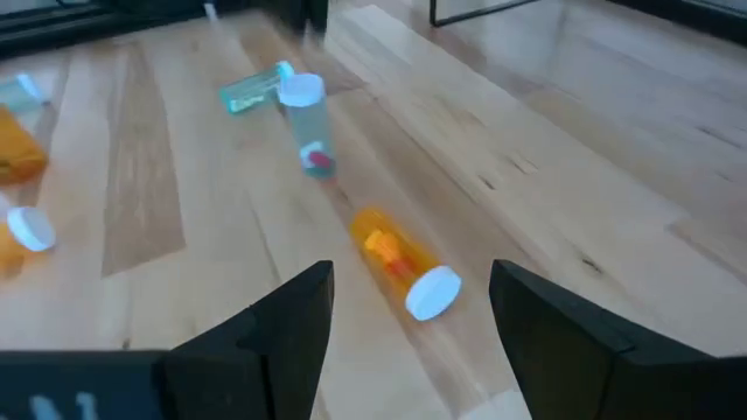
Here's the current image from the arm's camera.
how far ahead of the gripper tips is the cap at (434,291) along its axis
It's 4.7 cm.
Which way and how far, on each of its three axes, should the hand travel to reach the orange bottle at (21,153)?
Go 27.1 cm to the left, 0.1 cm up and 17.2 cm forward.
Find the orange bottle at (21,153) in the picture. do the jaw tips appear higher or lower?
The jaw tips are lower in the picture.
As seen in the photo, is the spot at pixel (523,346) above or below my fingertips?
In the photo, the spot at pixel (523,346) is below the fingertips.
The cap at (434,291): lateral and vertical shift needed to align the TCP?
Jog 1.4 cm to the right and 3.5 cm down.
